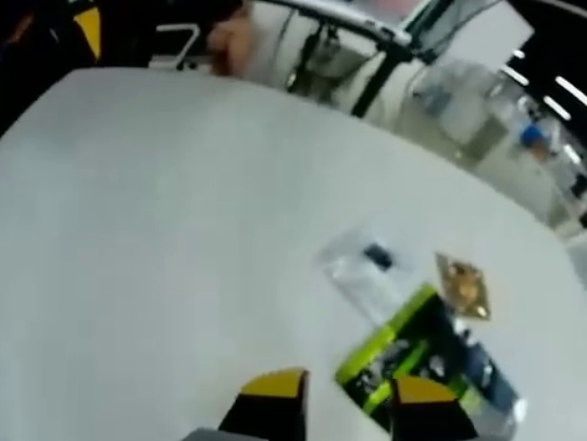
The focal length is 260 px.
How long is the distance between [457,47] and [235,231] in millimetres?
3902

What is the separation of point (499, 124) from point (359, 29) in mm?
2884

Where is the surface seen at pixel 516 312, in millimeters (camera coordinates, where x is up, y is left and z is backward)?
(-99, -247, -204)

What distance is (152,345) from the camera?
107mm

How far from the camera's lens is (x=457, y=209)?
288 mm

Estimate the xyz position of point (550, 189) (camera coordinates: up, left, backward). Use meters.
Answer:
(0.345, -2.018, -1.367)

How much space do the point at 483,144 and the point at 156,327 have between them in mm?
3396

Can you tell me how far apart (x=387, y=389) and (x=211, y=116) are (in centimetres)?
26.8

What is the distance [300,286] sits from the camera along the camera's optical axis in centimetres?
15.4

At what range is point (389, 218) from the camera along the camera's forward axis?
0.735ft

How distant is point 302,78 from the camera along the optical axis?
1.429 metres

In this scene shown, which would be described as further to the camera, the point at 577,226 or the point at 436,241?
the point at 577,226

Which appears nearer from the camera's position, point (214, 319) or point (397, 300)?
point (214, 319)

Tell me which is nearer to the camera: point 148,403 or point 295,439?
point 295,439

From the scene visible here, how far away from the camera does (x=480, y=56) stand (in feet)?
7.764

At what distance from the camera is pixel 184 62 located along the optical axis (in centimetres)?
117.6

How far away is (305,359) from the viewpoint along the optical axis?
126 mm

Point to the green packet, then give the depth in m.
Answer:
(416, 352), 0.142 m
